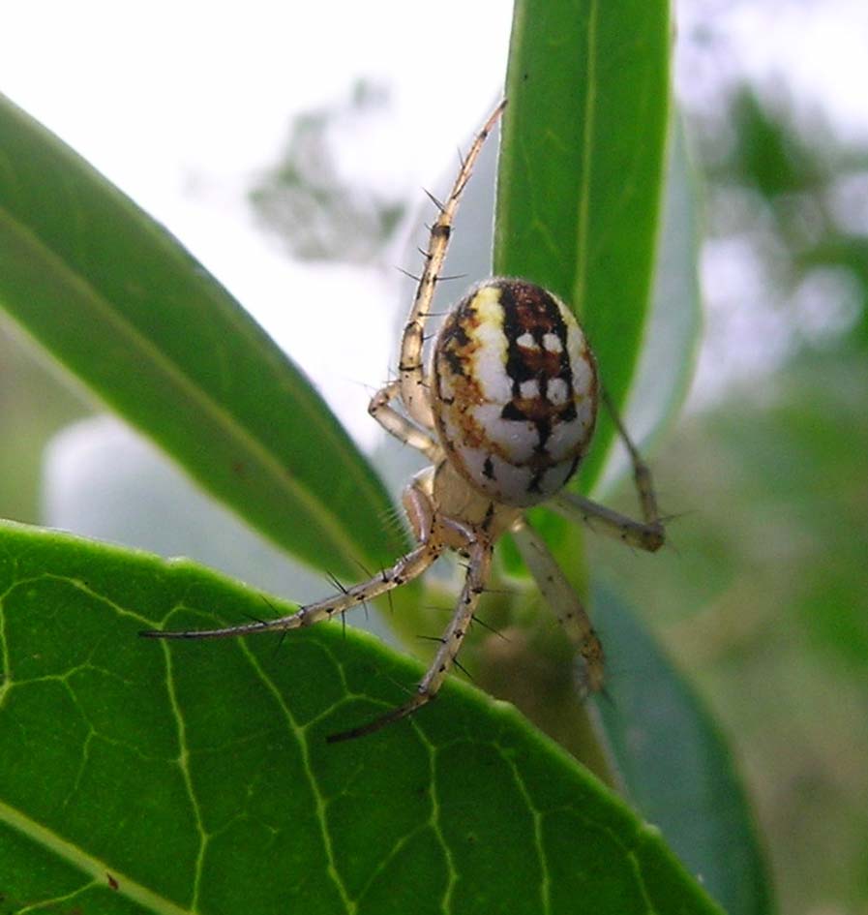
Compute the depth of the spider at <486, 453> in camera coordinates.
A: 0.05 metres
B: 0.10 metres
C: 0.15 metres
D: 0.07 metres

A

